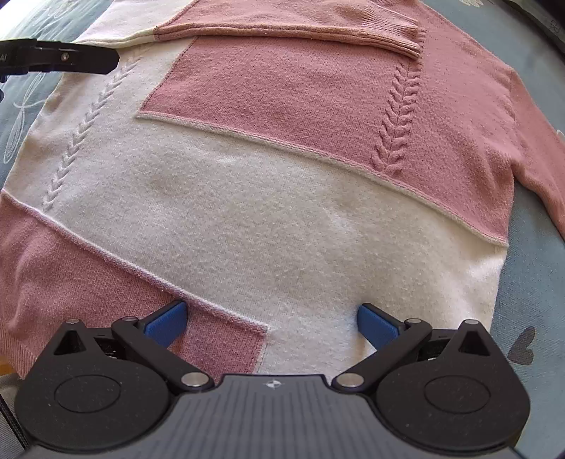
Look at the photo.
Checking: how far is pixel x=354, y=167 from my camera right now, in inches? 5.7in
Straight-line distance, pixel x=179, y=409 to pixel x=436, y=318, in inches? 5.8in
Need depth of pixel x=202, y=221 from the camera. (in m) 0.147m
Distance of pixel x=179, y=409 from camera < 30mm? no
